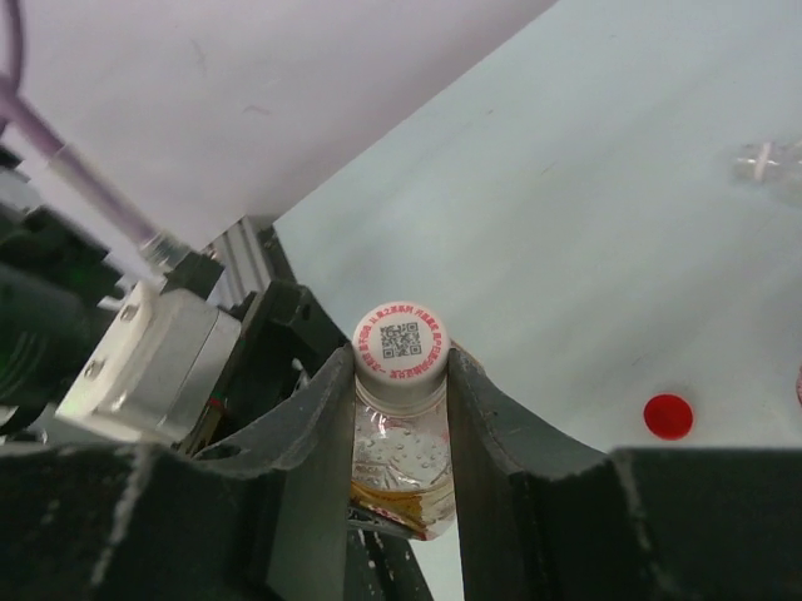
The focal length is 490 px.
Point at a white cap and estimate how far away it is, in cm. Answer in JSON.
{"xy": [402, 343], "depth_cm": 14.1}
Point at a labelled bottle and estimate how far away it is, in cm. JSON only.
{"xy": [402, 481], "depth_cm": 18.0}
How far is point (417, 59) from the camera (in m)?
0.697
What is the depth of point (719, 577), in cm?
2.9
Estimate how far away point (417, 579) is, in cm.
38.9
